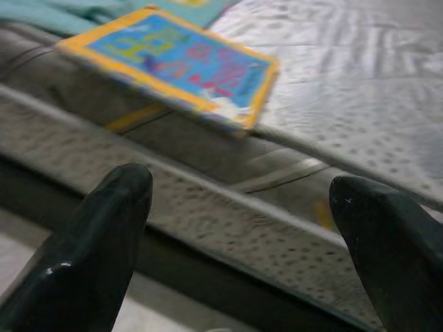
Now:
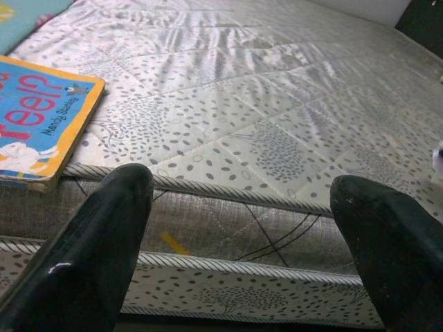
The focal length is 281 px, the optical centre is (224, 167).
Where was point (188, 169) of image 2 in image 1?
[351, 152]
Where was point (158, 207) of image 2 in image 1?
[321, 177]
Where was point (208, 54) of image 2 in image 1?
[366, 51]
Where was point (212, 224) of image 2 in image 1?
hidden
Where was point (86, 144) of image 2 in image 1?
[268, 110]
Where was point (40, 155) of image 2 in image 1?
[240, 110]
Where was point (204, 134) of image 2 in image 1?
[366, 125]
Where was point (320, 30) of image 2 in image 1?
out of view
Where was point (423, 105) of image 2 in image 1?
out of view
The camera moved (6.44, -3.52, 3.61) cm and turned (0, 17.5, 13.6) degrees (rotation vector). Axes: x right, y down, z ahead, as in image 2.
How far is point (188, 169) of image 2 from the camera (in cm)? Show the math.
Same point in image 1: (351, 152)
Lens distortion: small
Corrected for the turn = (351, 152) rotated by (0, -17.5, -13.6) degrees = (252, 136)
Disparity in x = 252 − 188 = 64 px
Pixels from centre = 252 − 224 = 28 px
Depth = (focal length × move right − pixels from centre × move ahead) / disparity = (281 × 6.44 − 28 × 3.61) / 64 = (1809.64 − 101.08) / 64 = 1708.56 / 64 = 26.7 cm
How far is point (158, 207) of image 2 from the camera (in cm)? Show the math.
Same point in image 1: (321, 177)
Lens distortion: small
Corrected for the turn = (321, 177) rotated by (0, -17.5, -13.6) degrees = (232, 164)
Disparity in x = 232 − 158 = 74 px
Pixels from centre = 232 − 224 = 8 px
Depth = (focal length × move right − pixels from centre × move ahead) / disparity = (281 × 6.44 − 8 × 3.61) / 74 = (1809.64 − 28.88) / 74 = 1780.76 / 74 = 24.1 cm
